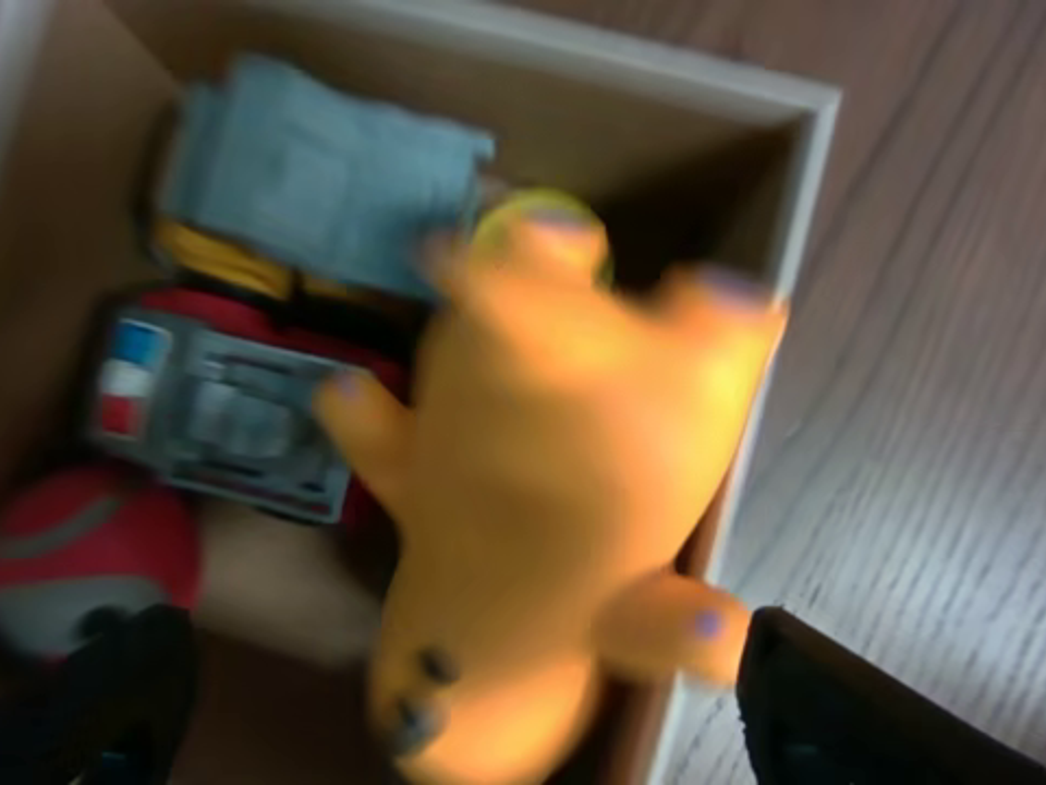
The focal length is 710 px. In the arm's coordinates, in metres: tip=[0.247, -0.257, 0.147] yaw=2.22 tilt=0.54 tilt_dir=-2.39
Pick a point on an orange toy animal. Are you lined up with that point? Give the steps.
Orange toy animal: at (545, 472)
Going straight down, the gripper lands at: (466, 580)
Offset right in the picture ≈ 0.016 m
Offset up in the picture ≈ 0.022 m
Picture right, in the arm's axes = (cos(yaw), sin(yaw)) = (cos(2.22), sin(2.22)) = (-0.605, 0.797)
Picture up, in the arm's axes = (-sin(yaw), cos(yaw)) = (-0.797, -0.605)
Move = offset right × picture right + offset up × picture up = 0.016 × (-0.605, 0.797) + 0.022 × (-0.797, -0.605) = (-0.027, -0.001) m
New position = tip + move = (0.247, -0.257) + (-0.027, -0.001) = (0.220, -0.258) m
Distance to move = √((-0.027)² + (-0.001)²) = 0.027 m
Lined up (within 0.02 m)? 0.027 ≥ 0.02, so no
